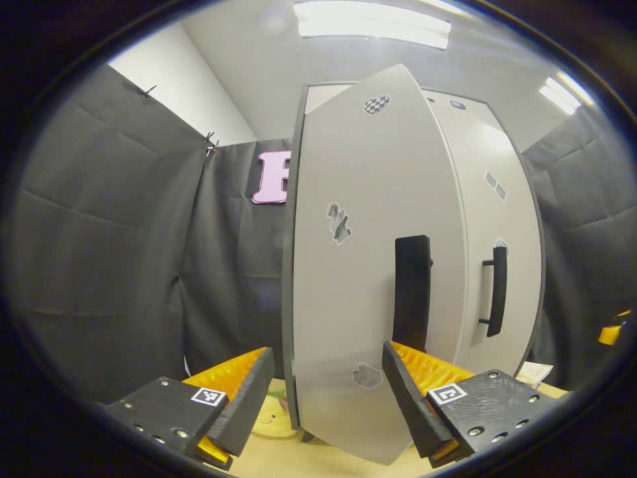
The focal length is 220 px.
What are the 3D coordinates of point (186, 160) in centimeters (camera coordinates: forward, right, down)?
(101.8, -80.3, -53.7)

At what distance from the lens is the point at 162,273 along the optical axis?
811 millimetres

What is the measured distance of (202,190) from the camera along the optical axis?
1.126m

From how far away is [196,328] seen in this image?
86.4 centimetres

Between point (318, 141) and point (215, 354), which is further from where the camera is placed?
point (215, 354)

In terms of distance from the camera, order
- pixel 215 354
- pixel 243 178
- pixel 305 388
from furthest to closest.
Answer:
pixel 243 178, pixel 215 354, pixel 305 388

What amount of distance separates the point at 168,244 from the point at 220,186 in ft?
1.624

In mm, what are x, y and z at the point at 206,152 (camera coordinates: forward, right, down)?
(1201, -779, -674)

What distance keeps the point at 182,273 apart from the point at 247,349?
554 millimetres

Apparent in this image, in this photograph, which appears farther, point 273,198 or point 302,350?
point 273,198

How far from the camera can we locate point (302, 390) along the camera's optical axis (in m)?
0.306

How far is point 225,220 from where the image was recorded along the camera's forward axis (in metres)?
1.068

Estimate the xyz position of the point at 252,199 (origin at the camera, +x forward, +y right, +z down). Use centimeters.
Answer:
(111.3, -36.5, -24.7)

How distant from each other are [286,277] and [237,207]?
0.867m

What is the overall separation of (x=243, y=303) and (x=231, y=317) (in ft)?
0.333

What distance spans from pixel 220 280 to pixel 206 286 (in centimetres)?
9.1

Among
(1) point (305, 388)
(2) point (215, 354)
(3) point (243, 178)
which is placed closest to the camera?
(1) point (305, 388)

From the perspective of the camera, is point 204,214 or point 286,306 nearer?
point 286,306

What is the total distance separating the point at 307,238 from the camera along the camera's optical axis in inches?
13.97

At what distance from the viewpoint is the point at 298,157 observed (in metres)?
0.411

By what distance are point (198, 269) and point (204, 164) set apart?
788 mm

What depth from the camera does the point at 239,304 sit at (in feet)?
3.034

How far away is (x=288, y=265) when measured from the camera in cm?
37.1
